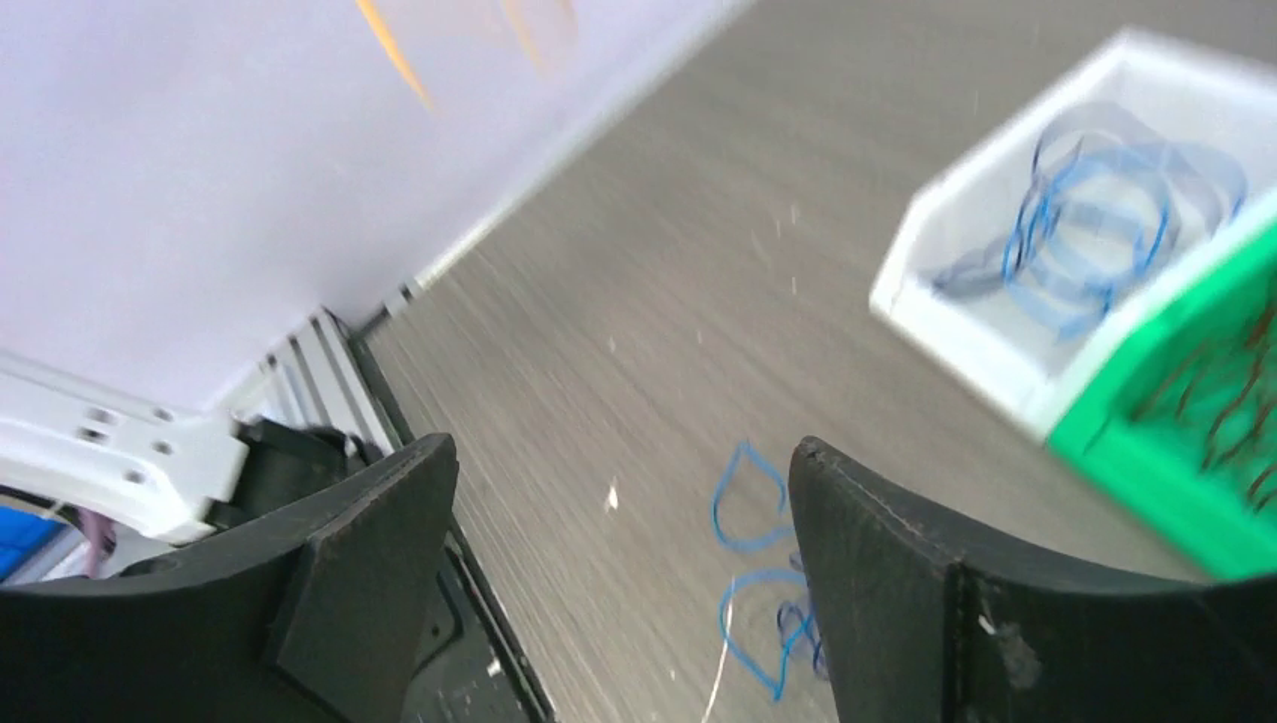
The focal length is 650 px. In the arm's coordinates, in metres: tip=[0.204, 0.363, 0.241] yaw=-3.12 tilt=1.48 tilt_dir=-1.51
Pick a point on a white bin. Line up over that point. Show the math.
White bin: at (1199, 94)
Spot straight below the gripper: (821, 647)
Offset right in the image ≈ 0.235 m
Offset up in the image ≈ 0.219 m
Image right, in the arm's axes = (cos(yaw), sin(yaw)) = (cos(-3.12), sin(-3.12)) = (-1.000, -0.022)
Image up, in the arm's axes = (-sin(yaw), cos(yaw)) = (0.022, -1.000)
Move = offset right × image right + offset up × image up = 0.235 × (-1.000, -0.022) + 0.219 × (0.022, -1.000) = (-0.230, -0.224) m
New position = tip + move = (0.204, 0.363) + (-0.230, -0.224) = (-0.026, 0.139) m
Length of the move = √((-0.230)² + (-0.224)²) = 0.321 m
Lined up before the move (within 0.02 m)? 0.321 ≥ 0.02, so no
